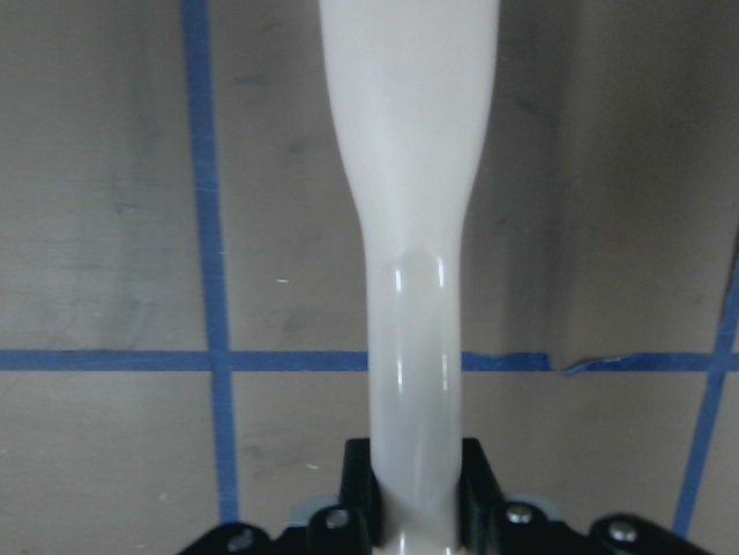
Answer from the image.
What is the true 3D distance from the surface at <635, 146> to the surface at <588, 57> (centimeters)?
4.2 centimetres

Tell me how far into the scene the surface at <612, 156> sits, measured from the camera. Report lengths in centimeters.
22.3 centimetres

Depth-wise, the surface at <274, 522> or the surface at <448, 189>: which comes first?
the surface at <448, 189>

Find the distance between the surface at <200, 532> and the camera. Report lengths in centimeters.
26.8 centimetres

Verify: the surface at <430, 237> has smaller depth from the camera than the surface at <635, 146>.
yes

